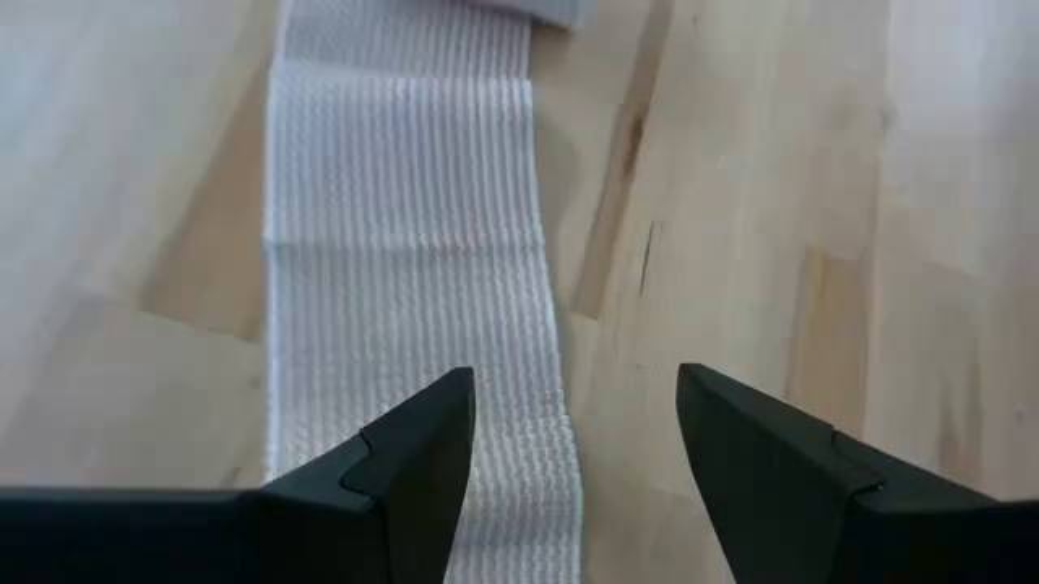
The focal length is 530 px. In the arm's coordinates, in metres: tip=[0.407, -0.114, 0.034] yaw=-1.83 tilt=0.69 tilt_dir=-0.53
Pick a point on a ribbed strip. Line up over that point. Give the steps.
Ribbed strip: pixel (406, 244)
Spot straight below the gripper: (532, 405)
Error right in the picture ≈ -0.037 m
Error up in the picture ≈ 0.044 m
Picture right, in the arm's axes = (cos(yaw), sin(yaw)) = (cos(-1.83), sin(-1.83)) = (-0.256, -0.967)
Picture up, in the arm's axes = (-sin(yaw), cos(yaw)) = (0.967, -0.256)
Move = error right × picture right + error up × picture up = -0.037 × (-0.256, -0.967) + 0.044 × (0.967, -0.256) = (0.052, 0.025) m
Goal = tip + move = (0.407, -0.114) + (0.052, 0.025) = (0.459, -0.089) m
Distance to move = √(0.052² + 0.025²) = 0.058 m
Lined up to begin with (within 0.02 m)? 0.058 ≥ 0.02, so no
